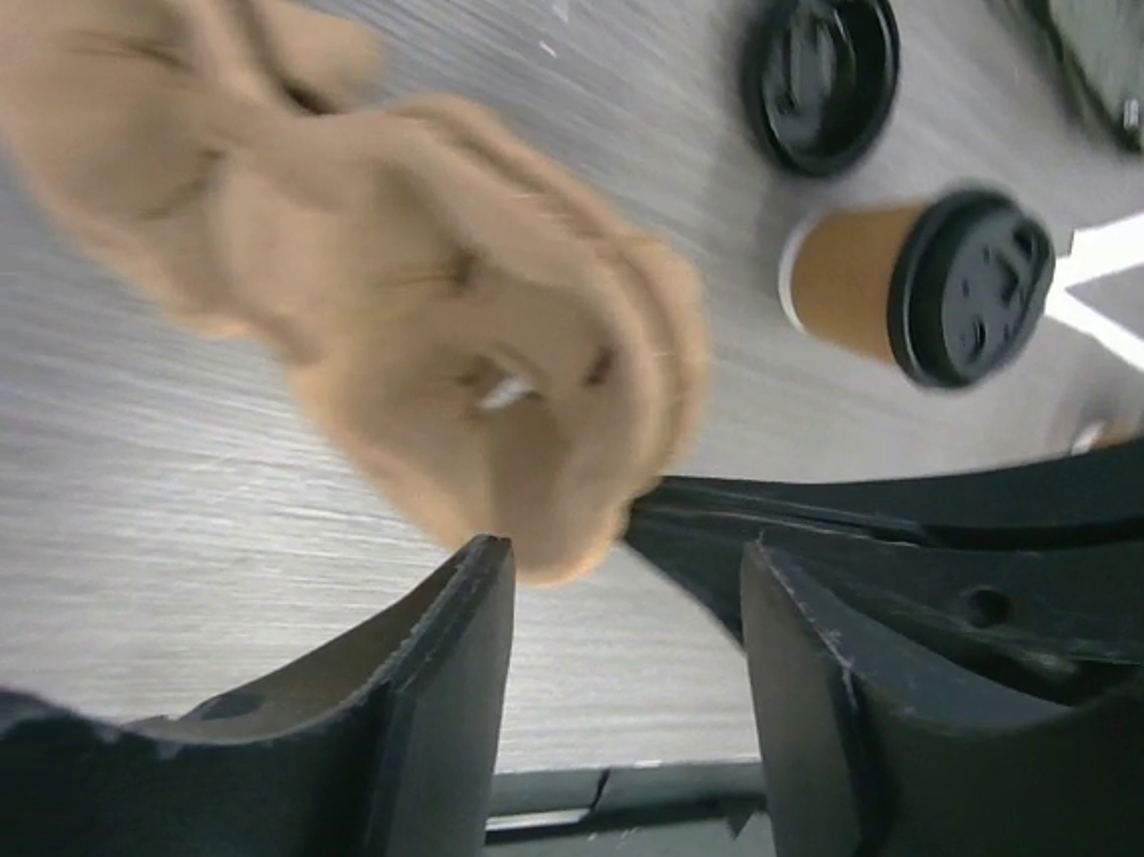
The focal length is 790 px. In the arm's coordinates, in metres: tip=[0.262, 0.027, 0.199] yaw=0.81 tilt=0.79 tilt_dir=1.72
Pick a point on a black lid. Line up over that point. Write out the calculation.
Black lid: pixel (823, 45)
Spot straight below the gripper: (501, 472)
Offset right in the image ~ 0.212 m
Offset up in the image ~ 0.143 m
Image right, in the arm's axes = (cos(yaw), sin(yaw)) = (cos(0.81), sin(0.81)) = (0.689, 0.724)
Image up, in the arm's axes = (-sin(yaw), cos(yaw)) = (-0.724, 0.689)
Move = offset right * image right + offset up * image up = 0.212 * (0.689, 0.724) + 0.143 * (-0.724, 0.689) = (0.043, 0.252) m
Target = tip + move = (0.262, 0.027) + (0.043, 0.252) = (0.305, 0.279) m
Distance to move = sqrt(0.043**2 + 0.252**2) = 0.256 m
Lined up already (within 0.02 m)? 0.256 >= 0.02, so no
